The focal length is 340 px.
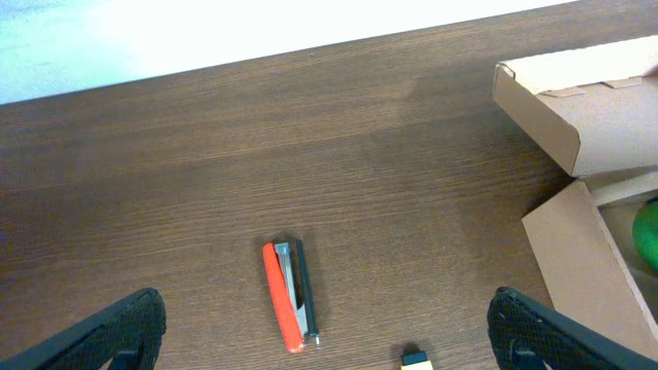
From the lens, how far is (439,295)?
1.045 ft

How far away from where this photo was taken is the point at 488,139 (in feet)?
1.240

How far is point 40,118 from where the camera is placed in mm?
460

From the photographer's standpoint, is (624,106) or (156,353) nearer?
(156,353)

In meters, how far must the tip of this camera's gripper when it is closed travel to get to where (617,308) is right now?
0.245

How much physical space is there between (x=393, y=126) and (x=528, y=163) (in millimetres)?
153

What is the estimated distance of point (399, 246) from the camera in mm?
341

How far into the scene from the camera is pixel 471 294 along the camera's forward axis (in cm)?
31.6

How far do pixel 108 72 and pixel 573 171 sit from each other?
1.788 feet

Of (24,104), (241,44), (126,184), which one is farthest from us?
(24,104)

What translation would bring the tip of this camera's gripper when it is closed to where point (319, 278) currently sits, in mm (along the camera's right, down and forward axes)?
(-9, 59, 241)

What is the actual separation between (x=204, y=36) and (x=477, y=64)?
34.8 cm

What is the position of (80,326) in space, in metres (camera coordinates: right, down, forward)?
(-0.052, 0.030, 0.069)

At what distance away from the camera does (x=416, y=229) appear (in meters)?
0.346

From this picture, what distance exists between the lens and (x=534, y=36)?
0.429 meters

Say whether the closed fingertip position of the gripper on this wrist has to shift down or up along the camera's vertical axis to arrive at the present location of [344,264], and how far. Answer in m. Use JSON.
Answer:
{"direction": "down", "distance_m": 0.046}

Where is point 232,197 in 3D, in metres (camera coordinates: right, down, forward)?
(-0.110, 0.014, 0.381)

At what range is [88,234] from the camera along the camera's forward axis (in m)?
0.381

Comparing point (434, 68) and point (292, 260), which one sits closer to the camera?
point (292, 260)

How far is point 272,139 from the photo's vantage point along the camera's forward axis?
40.7 centimetres

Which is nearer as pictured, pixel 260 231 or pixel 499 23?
pixel 260 231

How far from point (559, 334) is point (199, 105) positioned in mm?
452

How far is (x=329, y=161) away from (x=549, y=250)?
233 millimetres

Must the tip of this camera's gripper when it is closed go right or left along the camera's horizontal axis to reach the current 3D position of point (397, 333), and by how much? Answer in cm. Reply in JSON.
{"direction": "right", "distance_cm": 6.4}

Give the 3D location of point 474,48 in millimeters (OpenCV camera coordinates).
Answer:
(188, -178, 430)

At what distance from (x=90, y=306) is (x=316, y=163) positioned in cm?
28.4

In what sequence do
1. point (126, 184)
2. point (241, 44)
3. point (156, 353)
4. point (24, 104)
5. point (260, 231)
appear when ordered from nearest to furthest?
point (156, 353) < point (260, 231) < point (126, 184) < point (241, 44) < point (24, 104)
